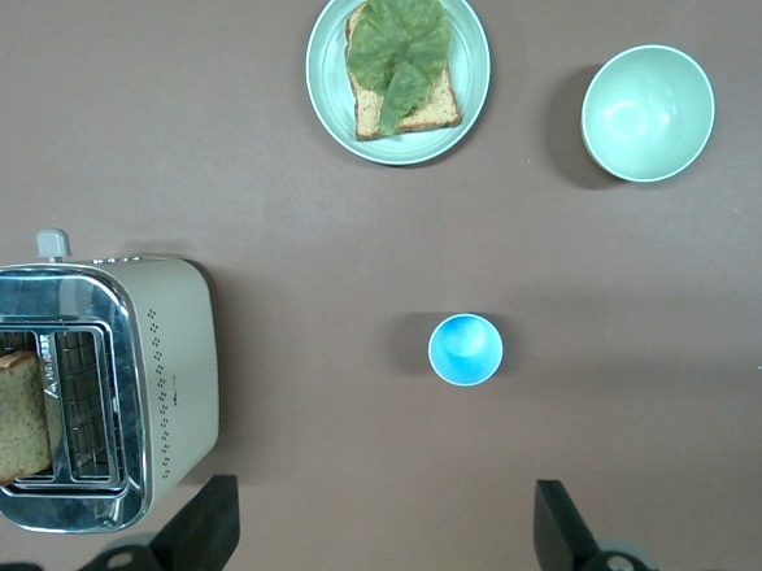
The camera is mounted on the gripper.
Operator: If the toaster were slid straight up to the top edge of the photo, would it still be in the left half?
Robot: yes
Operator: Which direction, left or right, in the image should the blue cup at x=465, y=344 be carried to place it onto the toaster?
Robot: left
